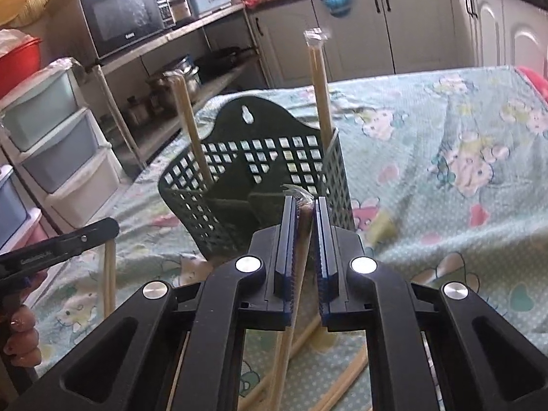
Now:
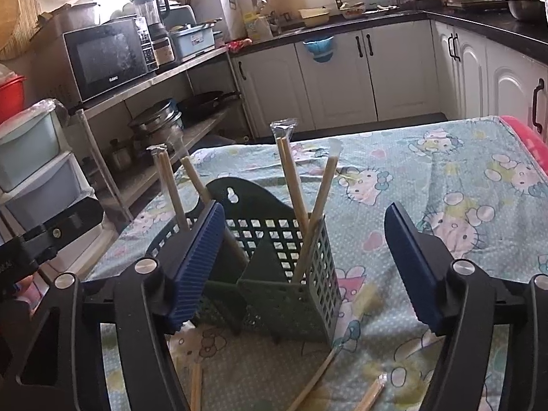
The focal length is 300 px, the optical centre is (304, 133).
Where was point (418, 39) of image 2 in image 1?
out of view
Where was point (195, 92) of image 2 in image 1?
[213, 49]
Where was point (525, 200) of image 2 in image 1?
[540, 142]
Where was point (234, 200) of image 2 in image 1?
[249, 120]
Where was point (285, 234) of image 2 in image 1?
[300, 154]
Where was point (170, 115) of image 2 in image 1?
[187, 69]
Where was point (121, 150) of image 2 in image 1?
[139, 106]
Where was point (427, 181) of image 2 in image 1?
[442, 120]
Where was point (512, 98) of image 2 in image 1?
[528, 53]
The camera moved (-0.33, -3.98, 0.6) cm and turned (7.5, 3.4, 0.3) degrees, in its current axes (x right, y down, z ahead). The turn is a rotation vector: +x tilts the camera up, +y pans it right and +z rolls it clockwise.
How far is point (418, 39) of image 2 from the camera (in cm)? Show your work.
Match in image 1: out of view, so can't triangulate
Depth ≈ 157.3 cm
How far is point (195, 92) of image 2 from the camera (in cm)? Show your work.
Match in image 1: (213, 49)
Lens distortion: too large to triangulate
Depth ≈ 197.2 cm
